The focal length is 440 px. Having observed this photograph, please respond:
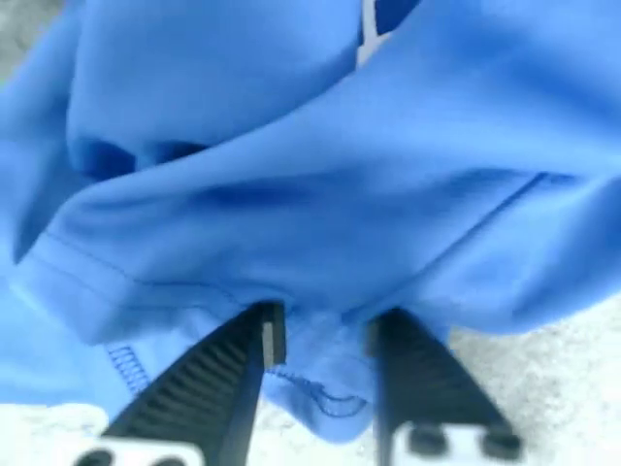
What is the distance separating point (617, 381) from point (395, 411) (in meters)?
0.157

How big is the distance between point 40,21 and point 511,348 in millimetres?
191

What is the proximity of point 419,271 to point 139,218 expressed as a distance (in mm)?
78

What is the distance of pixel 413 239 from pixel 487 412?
4.9 centimetres

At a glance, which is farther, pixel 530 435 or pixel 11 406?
pixel 530 435

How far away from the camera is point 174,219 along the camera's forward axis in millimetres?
115

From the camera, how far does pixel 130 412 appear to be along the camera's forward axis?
0.275ft

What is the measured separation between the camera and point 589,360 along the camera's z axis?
0.181 meters

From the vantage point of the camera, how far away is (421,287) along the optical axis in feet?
0.413

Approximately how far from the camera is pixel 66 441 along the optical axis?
18.3 centimetres

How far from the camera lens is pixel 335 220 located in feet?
0.393

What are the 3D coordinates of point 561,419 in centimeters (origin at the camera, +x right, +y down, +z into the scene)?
(11.3, 8.3, 19.6)

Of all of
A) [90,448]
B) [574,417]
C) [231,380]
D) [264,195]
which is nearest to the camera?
[90,448]

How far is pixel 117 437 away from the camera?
0.251 feet

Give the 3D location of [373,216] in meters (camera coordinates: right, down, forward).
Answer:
(0.017, -0.005, 0.119)

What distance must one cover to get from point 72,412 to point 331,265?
0.424ft

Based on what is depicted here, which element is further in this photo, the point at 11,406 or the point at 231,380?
the point at 11,406

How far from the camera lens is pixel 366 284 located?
0.414 feet

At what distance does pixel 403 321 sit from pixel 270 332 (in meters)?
0.036

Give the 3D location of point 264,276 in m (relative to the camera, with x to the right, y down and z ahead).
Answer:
(-0.013, 0.012, 0.124)

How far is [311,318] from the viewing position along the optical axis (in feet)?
0.436

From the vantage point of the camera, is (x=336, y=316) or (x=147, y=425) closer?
(x=147, y=425)

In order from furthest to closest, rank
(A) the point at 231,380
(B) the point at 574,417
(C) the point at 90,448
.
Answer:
(B) the point at 574,417
(A) the point at 231,380
(C) the point at 90,448
